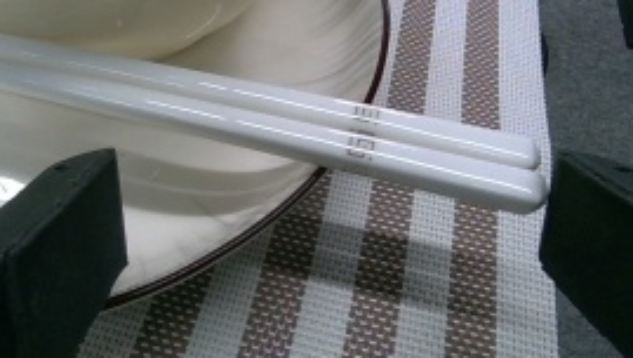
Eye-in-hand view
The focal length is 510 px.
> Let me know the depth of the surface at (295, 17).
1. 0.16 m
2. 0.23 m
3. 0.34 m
1
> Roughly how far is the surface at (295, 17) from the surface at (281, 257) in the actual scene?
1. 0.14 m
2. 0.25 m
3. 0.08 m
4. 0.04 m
3
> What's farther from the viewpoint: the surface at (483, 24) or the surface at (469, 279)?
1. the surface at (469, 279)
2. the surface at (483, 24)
2
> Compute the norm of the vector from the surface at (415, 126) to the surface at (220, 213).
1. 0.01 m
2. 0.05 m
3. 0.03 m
2
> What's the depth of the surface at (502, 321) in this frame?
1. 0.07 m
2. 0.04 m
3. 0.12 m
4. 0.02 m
3
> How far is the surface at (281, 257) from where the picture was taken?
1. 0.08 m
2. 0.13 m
2
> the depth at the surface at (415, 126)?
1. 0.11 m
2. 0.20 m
1
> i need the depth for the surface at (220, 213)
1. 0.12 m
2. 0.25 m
1
